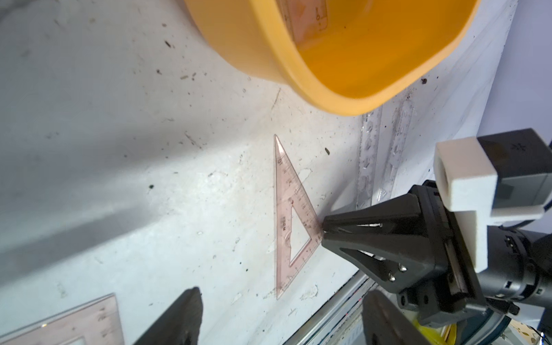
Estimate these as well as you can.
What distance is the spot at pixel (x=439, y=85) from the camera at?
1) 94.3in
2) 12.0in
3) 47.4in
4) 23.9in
2)
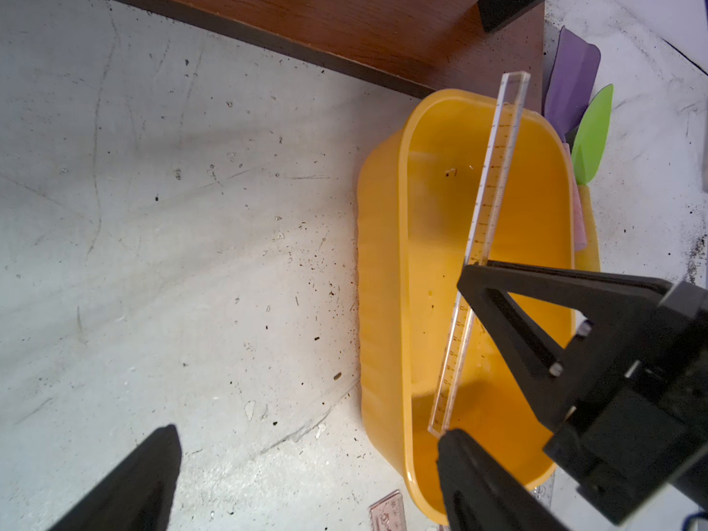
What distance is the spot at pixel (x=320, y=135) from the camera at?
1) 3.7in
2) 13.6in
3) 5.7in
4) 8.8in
4)
